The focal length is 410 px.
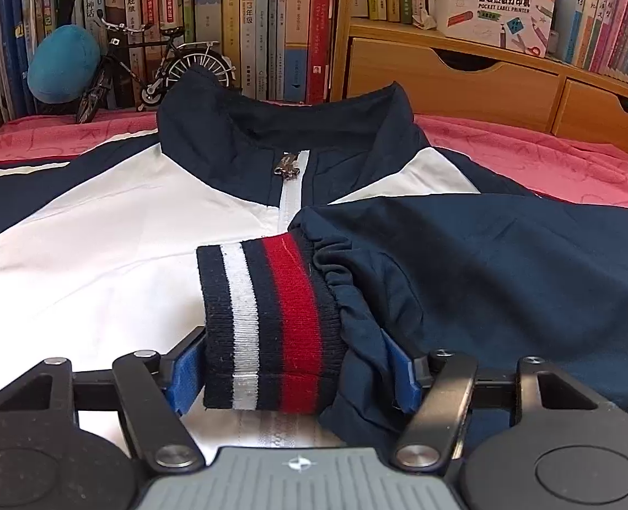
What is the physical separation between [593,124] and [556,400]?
17.42 inches

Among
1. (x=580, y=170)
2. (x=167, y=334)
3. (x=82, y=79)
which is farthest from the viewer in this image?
(x=580, y=170)

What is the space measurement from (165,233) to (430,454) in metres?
0.180

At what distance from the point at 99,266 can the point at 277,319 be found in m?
0.108

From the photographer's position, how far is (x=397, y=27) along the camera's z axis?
0.354 metres

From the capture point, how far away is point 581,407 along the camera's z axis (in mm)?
72

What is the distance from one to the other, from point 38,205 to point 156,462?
0.221 metres

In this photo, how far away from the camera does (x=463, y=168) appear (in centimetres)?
24.9

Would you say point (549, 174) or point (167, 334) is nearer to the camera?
point (167, 334)

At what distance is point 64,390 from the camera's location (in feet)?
0.244

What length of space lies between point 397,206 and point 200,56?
0.919ft

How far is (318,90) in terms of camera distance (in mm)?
372

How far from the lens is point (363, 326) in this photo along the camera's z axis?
0.134 meters

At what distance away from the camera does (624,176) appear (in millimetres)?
332

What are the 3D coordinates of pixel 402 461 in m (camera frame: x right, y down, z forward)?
(0.015, 0.034, 0.060)

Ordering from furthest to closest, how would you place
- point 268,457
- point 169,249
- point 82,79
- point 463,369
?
point 82,79 > point 169,249 > point 463,369 > point 268,457

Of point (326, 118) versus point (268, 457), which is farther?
point (326, 118)

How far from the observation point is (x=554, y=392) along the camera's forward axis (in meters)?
0.082

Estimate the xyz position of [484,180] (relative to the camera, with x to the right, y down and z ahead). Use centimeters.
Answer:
(10.9, -4.7, 24.3)

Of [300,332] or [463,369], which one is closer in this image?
[463,369]

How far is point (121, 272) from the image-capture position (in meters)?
0.180

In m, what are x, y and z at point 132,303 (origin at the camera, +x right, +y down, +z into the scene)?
(-0.078, 0.022, 0.165)

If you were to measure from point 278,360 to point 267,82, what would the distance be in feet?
1.126
